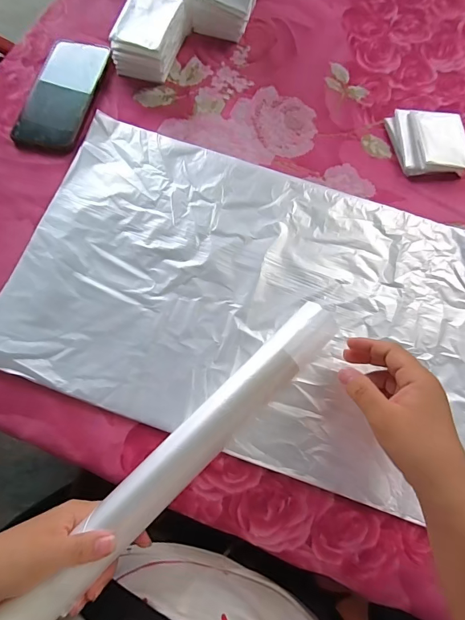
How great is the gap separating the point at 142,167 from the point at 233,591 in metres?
0.432

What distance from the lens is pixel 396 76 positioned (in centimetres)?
46.5

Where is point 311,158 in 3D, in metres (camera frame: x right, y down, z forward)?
(0.094, -0.180, 0.428)

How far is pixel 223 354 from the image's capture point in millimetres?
355

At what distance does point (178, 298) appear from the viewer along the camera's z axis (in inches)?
14.66

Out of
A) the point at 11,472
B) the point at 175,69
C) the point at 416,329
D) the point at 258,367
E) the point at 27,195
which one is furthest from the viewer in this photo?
the point at 11,472

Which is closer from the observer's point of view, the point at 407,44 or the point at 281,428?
the point at 281,428

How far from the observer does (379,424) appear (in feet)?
0.839

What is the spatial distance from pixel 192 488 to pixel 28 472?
2.219 feet

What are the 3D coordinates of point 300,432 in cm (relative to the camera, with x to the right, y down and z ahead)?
(6.3, 11.4, 33.3)

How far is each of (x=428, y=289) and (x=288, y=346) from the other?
0.576 ft

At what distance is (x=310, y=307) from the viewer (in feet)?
1.111

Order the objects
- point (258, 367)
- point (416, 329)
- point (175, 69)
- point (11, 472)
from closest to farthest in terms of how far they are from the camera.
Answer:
point (258, 367) < point (416, 329) < point (175, 69) < point (11, 472)

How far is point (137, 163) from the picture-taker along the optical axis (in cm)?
41.5

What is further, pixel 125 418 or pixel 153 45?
pixel 153 45

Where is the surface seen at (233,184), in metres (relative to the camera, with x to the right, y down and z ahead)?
(0.001, -0.141, 0.408)

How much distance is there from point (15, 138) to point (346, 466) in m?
0.503

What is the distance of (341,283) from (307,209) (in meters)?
0.092

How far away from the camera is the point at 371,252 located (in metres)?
0.390

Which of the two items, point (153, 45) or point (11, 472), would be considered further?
point (11, 472)

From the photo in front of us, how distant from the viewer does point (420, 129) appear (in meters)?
0.423

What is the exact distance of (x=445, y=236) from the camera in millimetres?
396

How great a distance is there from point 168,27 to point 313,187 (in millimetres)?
249
